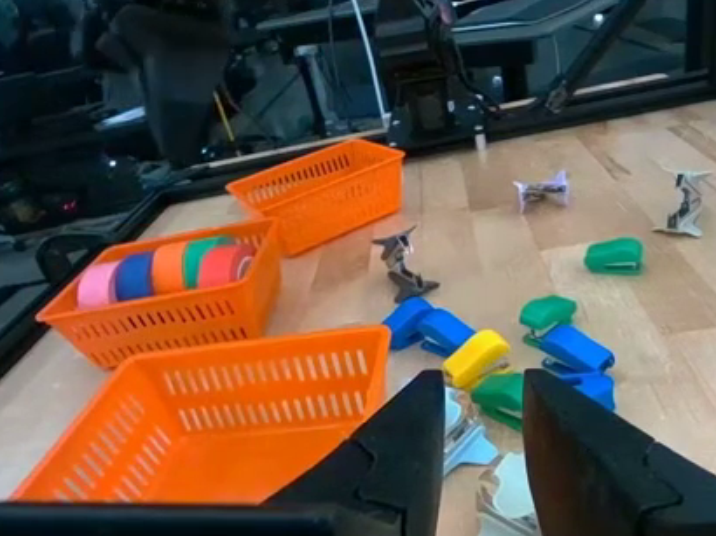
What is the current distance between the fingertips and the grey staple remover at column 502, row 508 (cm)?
11.9 centimeters.
